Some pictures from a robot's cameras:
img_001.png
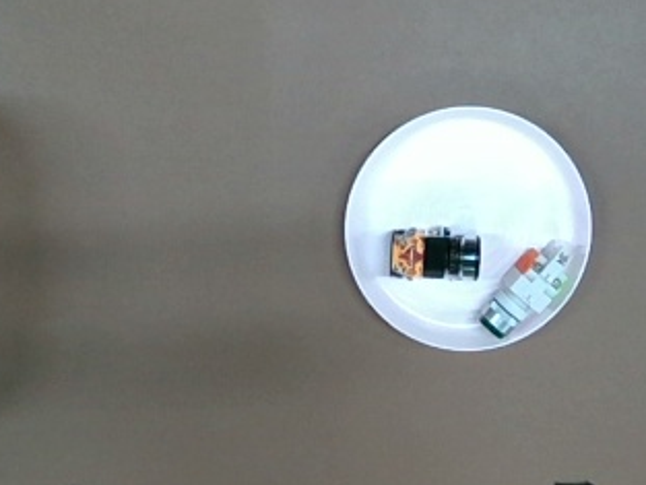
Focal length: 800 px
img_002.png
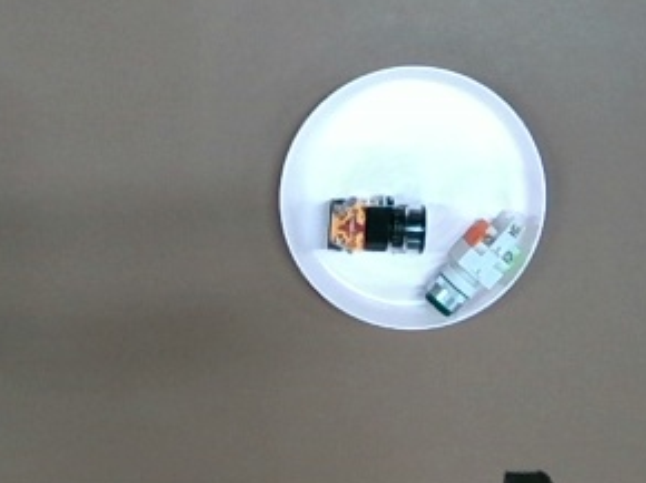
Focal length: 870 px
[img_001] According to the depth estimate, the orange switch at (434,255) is 23.1 inches from the camera.
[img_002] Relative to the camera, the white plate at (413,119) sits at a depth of 23.8 inches.
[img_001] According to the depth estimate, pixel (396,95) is 23.6 inches from the camera.
